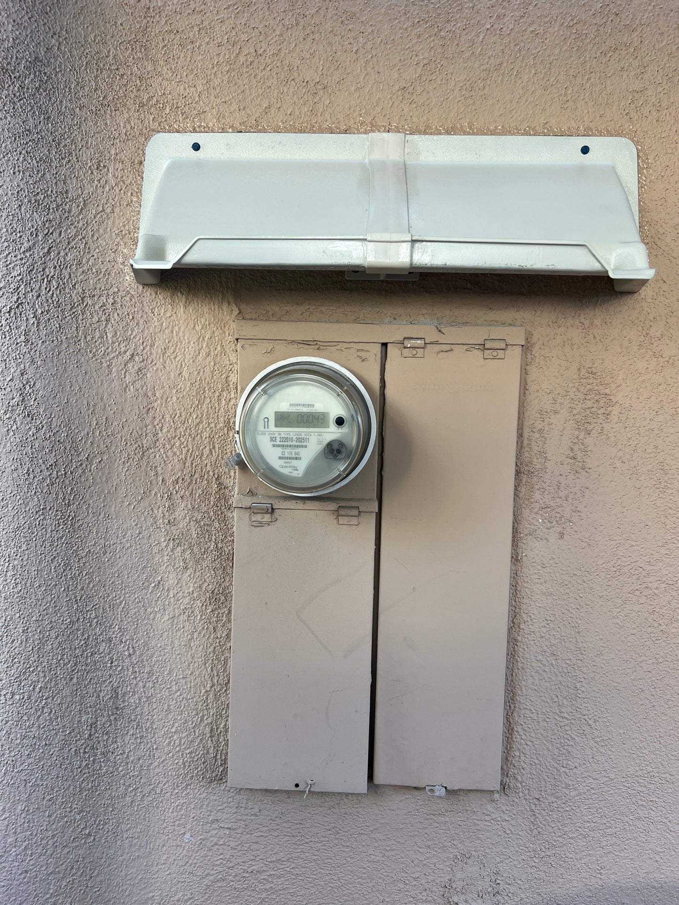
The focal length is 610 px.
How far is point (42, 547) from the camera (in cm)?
85.2
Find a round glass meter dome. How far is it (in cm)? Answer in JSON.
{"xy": [306, 426], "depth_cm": 75.5}
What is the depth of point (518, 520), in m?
0.835
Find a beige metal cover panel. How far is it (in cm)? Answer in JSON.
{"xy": [303, 614], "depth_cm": 80.2}
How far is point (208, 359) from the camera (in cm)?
84.1
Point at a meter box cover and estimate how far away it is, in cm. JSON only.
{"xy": [333, 553], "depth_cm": 79.9}
